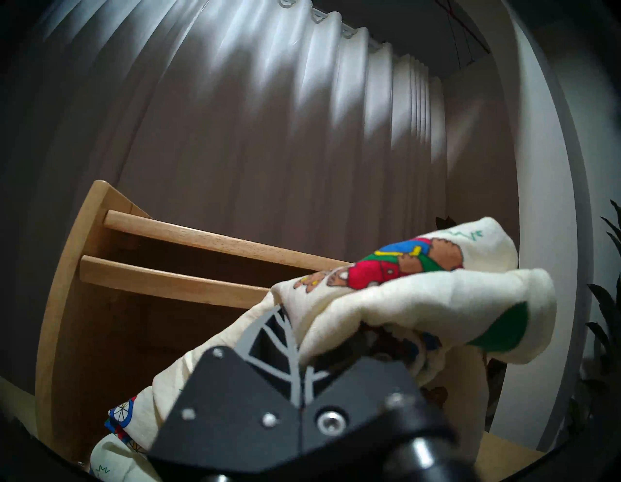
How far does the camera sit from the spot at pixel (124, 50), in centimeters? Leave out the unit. 82.2
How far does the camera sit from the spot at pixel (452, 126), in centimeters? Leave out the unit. 171.5
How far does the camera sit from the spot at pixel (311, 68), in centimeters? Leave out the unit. 130.1
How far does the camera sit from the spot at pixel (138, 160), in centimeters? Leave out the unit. 86.0
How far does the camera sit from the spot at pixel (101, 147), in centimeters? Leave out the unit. 78.4
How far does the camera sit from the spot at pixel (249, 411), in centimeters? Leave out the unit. 5.5
